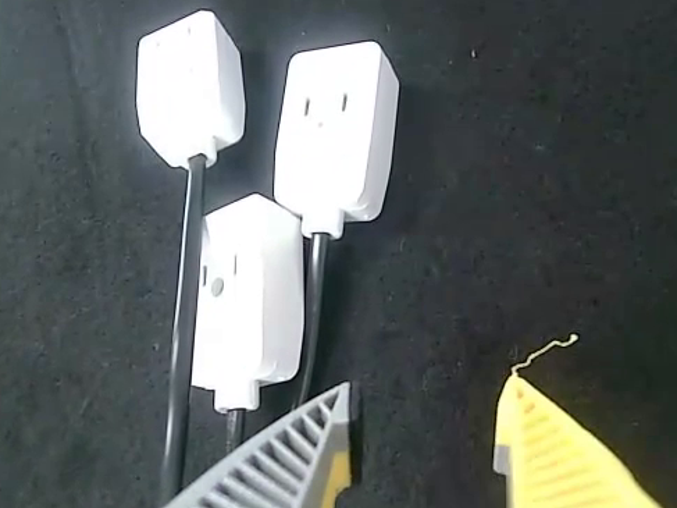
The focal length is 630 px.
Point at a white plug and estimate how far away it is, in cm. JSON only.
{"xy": [341, 89], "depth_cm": 17.7}
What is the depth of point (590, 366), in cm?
15.2
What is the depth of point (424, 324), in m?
0.168
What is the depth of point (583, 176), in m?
0.167
